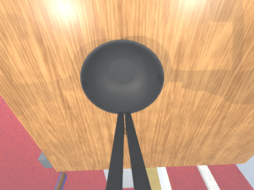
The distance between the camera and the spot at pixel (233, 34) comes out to 29.4 cm.
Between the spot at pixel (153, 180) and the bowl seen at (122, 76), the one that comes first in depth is the bowl seen at (122, 76).
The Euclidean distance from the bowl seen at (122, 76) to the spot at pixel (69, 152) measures 44.2 cm.
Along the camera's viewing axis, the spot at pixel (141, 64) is 32.1 cm out.
